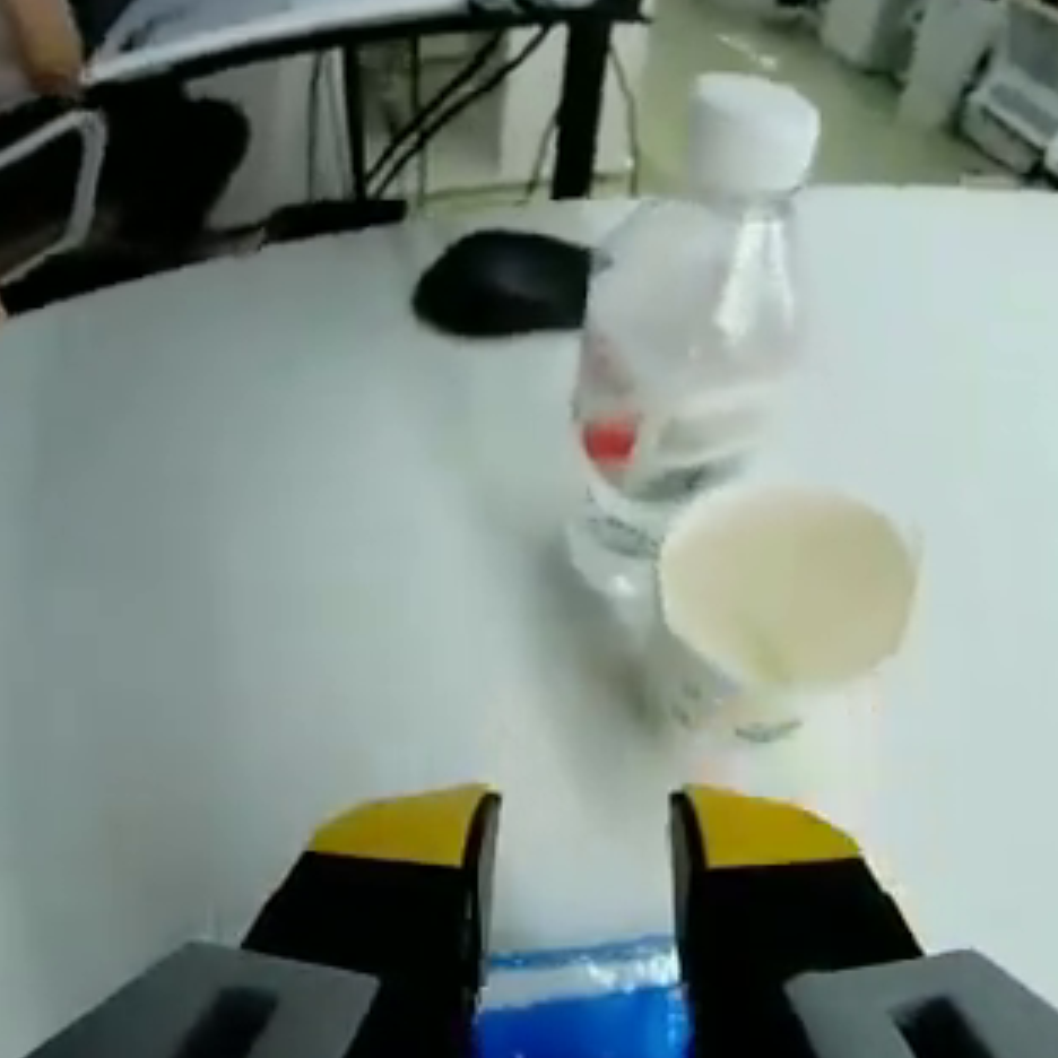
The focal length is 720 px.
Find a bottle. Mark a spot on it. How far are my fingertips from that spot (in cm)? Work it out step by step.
Where the fingertips would meet: at (626, 741), depth ≈ 12.8 cm
Bottle: at (693, 334), depth ≈ 16.7 cm
Ahead = object depth − fingertip depth = 16.7 − 12.8 = 3.9 cm
Right of the fingertips ≈ 1.9 cm
Down from the fingertips ≈ -8.3 cm
Straight-line distance = √(ahead² + right² + down²) = √(3.9² + 1.9² + (-8.3)²) = 9.4 cm
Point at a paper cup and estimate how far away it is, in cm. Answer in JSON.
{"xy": [785, 588], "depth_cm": 18.7}
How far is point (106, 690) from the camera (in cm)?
20.7
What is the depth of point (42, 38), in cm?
81.8
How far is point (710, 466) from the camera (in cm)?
19.8
